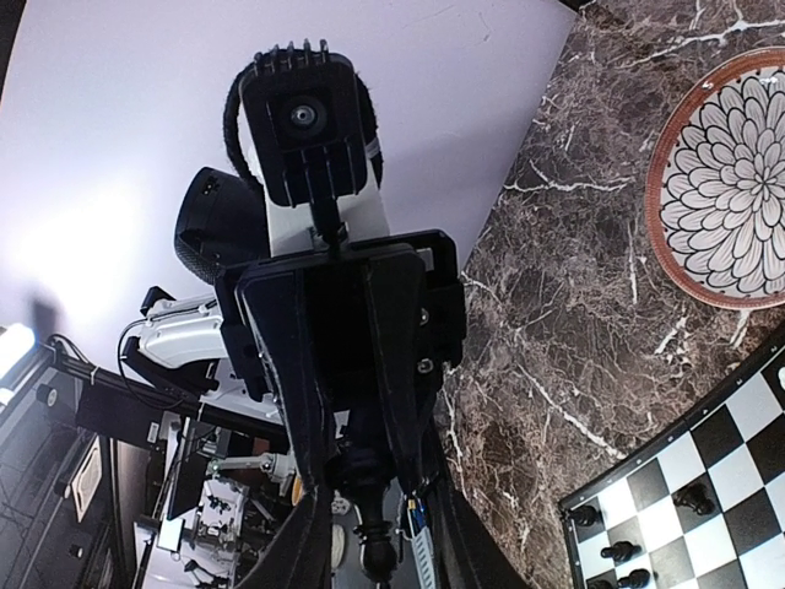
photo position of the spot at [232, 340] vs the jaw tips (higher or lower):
higher
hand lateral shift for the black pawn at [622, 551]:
17.1 centimetres to the right
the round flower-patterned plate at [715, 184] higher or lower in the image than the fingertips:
higher
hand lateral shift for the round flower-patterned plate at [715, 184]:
26.6 centimetres to the right
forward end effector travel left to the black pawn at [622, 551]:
6.5 centimetres
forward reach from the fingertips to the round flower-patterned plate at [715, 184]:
20.7 centimetres
